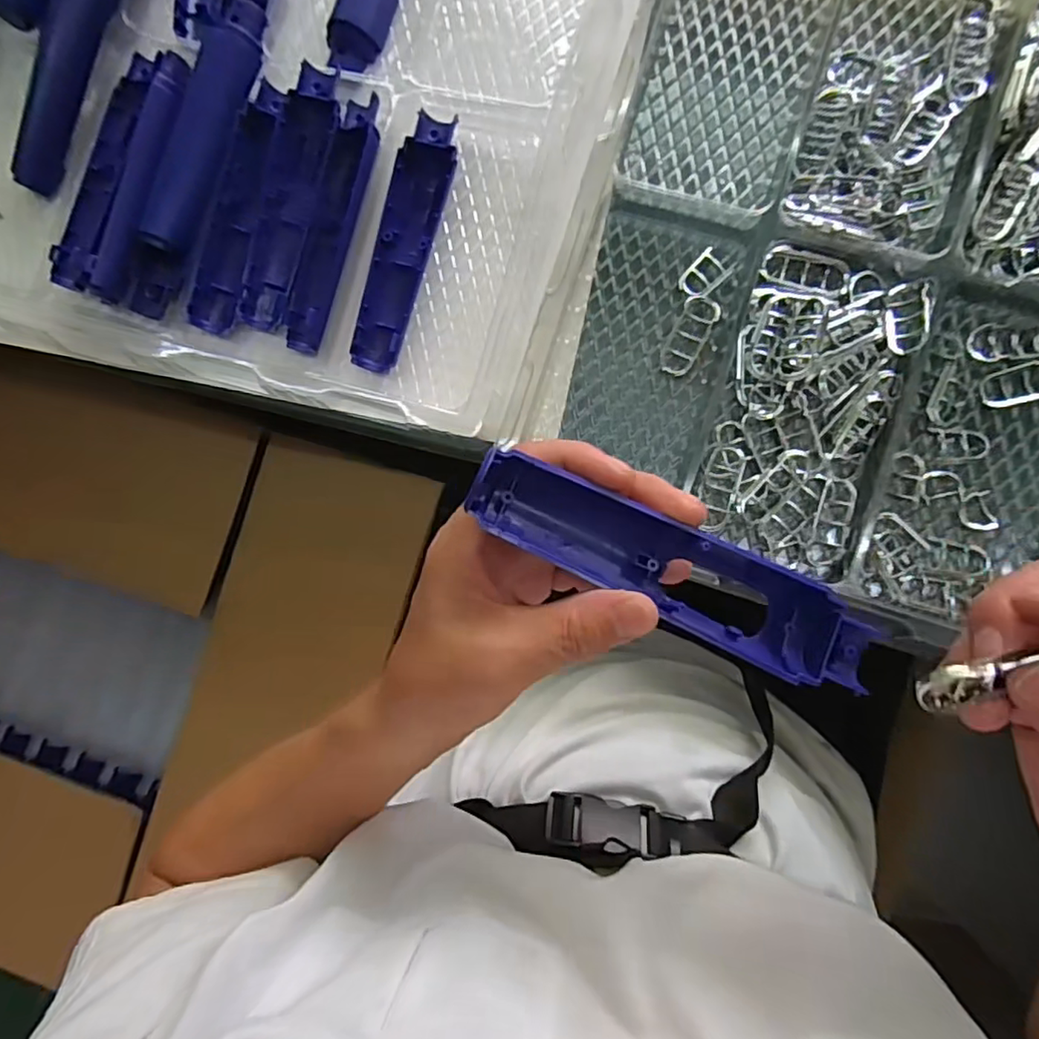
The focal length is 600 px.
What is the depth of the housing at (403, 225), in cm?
39.5
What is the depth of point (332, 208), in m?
0.386
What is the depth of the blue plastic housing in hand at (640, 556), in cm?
23.7
